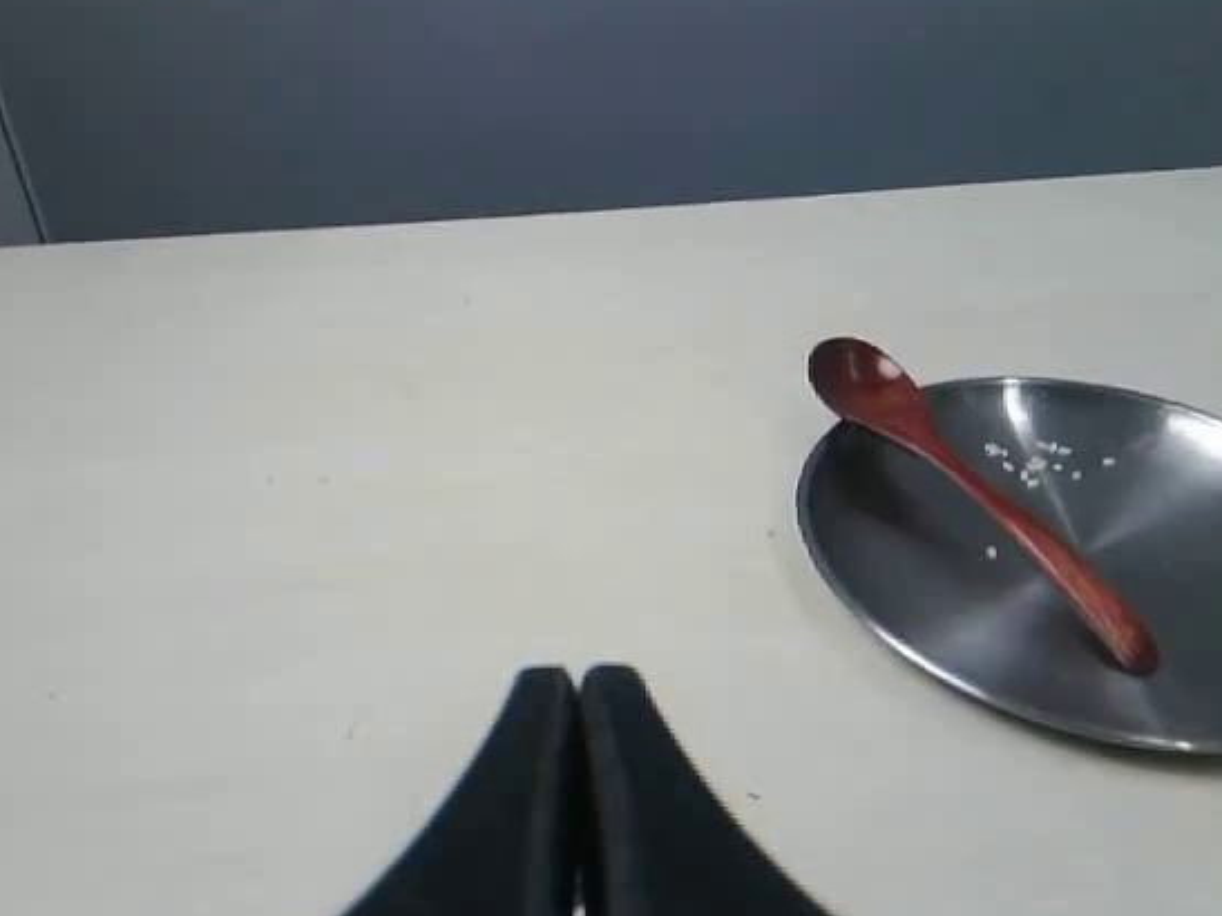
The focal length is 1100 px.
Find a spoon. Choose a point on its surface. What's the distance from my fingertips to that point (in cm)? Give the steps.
Where the fingertips would meet: at (578, 750), depth ≈ 12.0 cm
Spoon: at (858, 383), depth ≈ 44.5 cm
Ahead = object depth - fingertip depth = 44.5 - 12.0 = 32.5 cm
Right of the fingertips ≈ 11.8 cm
Down from the fingertips ≈ -6.2 cm
Total distance = √(ahead² + right² + down²) = √(32.5² + 11.8² + (-6.2)²) = 35.1 cm
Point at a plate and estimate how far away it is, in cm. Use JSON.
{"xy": [1160, 490], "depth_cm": 42.0}
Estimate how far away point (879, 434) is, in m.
0.43
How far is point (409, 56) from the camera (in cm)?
81.1
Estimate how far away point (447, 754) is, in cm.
33.0
